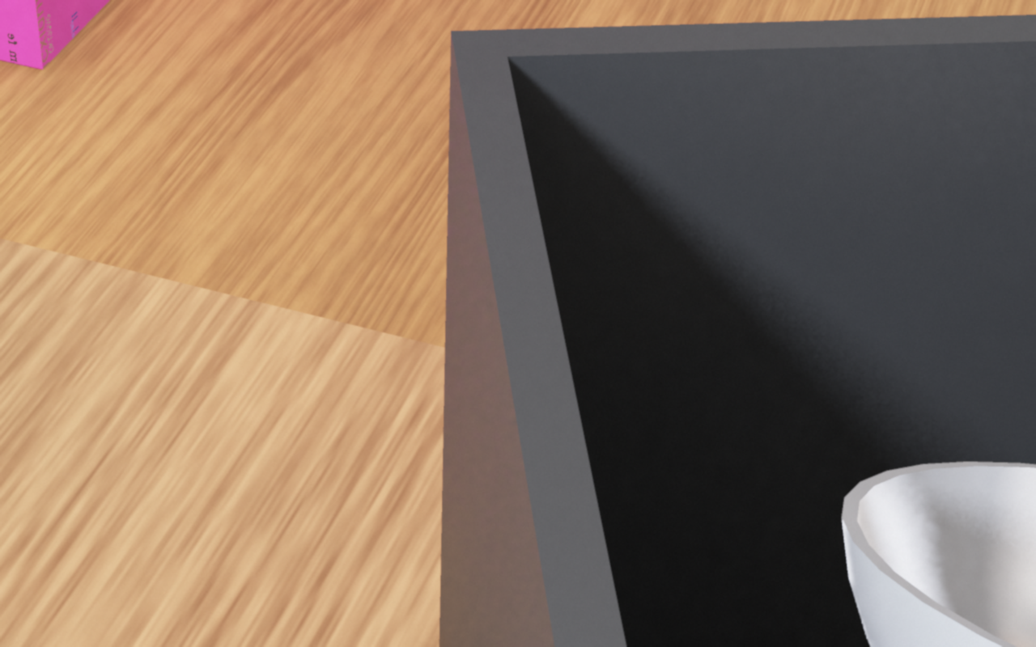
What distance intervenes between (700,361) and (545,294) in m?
0.14

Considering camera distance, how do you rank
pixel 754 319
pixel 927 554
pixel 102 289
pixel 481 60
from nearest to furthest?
pixel 927 554 < pixel 481 60 < pixel 754 319 < pixel 102 289

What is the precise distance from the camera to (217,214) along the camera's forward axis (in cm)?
197.7

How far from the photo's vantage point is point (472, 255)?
0.51 m

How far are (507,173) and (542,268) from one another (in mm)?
35

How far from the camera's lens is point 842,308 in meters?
0.59

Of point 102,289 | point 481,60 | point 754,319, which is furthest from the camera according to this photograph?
point 102,289

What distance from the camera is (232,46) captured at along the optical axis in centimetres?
219.3

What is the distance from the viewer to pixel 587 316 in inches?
23.10

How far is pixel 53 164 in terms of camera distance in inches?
79.84

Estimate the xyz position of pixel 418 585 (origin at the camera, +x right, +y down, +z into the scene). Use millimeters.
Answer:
(-31, 81, 707)

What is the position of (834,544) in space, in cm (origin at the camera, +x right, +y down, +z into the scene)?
(9.0, 6.3, 64.9)

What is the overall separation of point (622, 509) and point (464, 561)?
2.93 inches

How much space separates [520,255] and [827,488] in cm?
19.1

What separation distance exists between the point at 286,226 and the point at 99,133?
0.740 feet

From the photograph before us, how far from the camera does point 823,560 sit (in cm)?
65.2

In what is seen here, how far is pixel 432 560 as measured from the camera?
71.6 centimetres

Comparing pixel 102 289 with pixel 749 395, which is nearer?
pixel 749 395

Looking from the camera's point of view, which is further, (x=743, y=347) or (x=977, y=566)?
(x=743, y=347)

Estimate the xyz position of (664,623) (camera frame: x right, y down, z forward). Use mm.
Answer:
(42, 87, 661)

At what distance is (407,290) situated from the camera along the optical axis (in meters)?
1.90

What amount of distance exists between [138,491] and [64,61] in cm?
148.8
